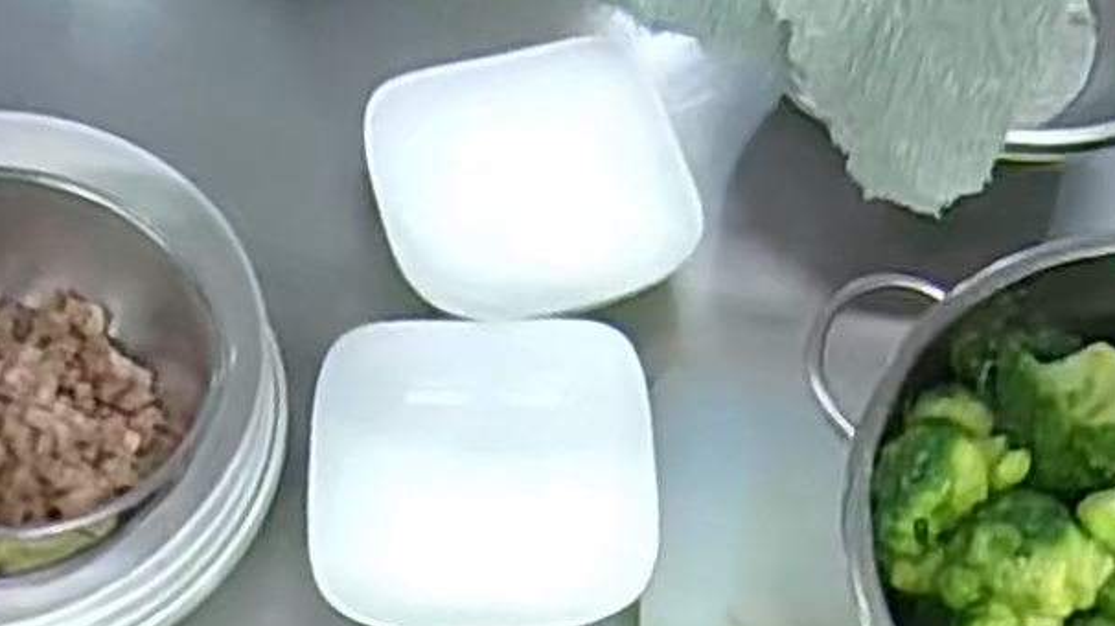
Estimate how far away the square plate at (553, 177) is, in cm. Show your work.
Edges: (379, 217), (683, 151)
Physical size: about 15.2 cm
Size in the image = sqrt((683 - 379)^2 + (217 - 151)^2) = 311 px
Focal length: about 1330 px
Distance = focal length * physical size / size in the image = 1330 * 15.2 / 311 = 65.0 cm
